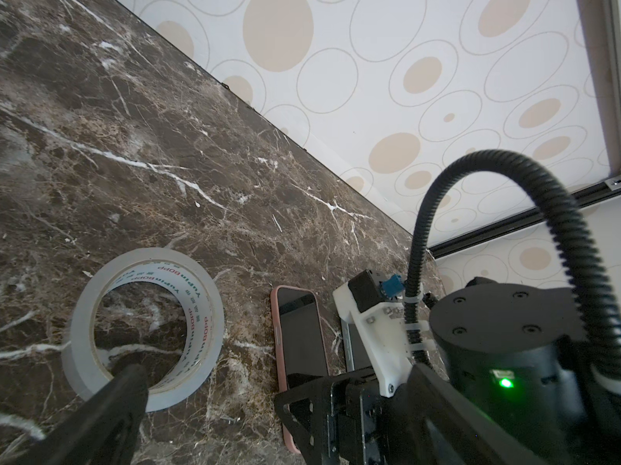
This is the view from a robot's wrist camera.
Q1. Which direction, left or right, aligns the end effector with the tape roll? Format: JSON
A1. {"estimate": "left"}

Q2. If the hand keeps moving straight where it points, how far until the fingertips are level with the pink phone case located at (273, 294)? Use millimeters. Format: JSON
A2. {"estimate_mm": 179}

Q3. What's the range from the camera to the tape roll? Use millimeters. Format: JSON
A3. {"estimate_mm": 195}

